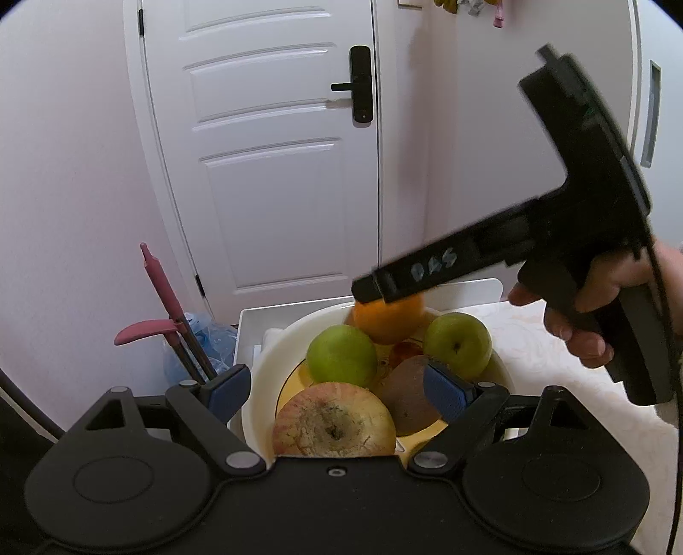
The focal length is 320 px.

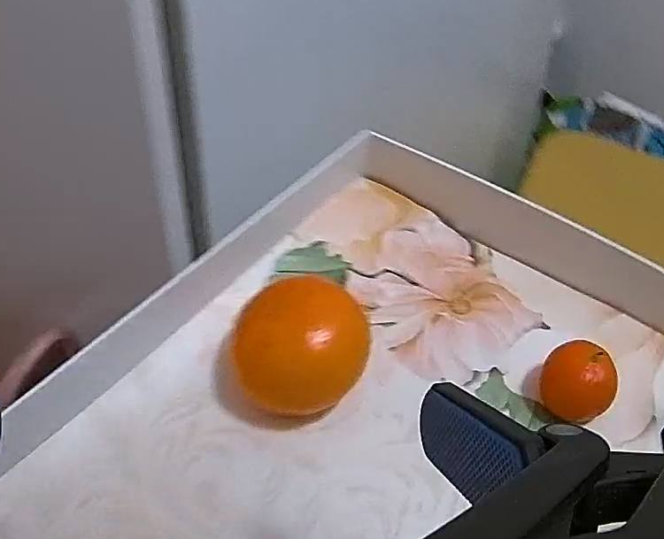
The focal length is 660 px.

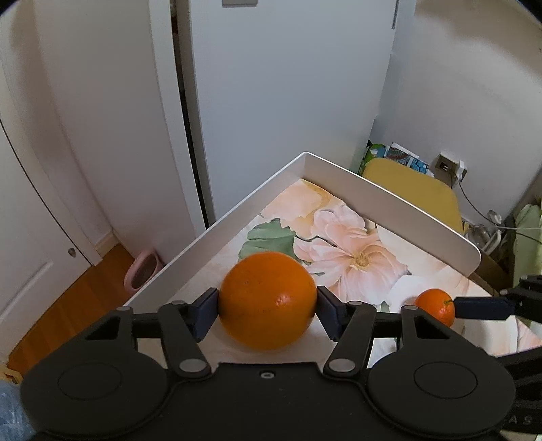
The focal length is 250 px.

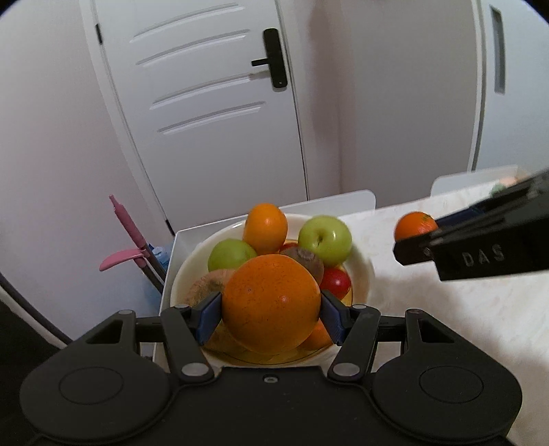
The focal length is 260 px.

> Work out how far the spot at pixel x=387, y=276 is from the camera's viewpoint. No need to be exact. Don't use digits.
twenty-six centimetres
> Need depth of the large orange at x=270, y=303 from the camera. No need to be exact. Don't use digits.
twelve centimetres
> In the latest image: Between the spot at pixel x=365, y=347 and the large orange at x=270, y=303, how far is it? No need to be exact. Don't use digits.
six centimetres
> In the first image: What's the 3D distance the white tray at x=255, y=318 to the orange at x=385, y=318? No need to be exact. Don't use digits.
twelve centimetres
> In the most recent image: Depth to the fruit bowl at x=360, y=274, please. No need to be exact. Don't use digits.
twenty-four centimetres
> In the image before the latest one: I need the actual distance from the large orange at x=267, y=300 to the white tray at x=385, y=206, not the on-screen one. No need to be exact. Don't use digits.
fifteen centimetres
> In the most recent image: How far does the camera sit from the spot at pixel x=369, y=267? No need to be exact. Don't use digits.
twenty-three centimetres
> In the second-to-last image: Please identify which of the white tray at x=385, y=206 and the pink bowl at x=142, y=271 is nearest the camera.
the white tray
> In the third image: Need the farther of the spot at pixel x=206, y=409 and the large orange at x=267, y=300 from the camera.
the large orange at x=267, y=300
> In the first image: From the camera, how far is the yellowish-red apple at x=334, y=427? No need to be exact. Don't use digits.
sixteen centimetres
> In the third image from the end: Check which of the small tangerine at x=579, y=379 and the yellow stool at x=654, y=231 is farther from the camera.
the yellow stool
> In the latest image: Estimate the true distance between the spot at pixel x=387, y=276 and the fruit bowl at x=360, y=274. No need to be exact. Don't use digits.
five centimetres
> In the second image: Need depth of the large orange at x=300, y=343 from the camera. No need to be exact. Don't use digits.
twenty-six centimetres
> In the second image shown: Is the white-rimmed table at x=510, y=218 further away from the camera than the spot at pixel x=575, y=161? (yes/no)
no
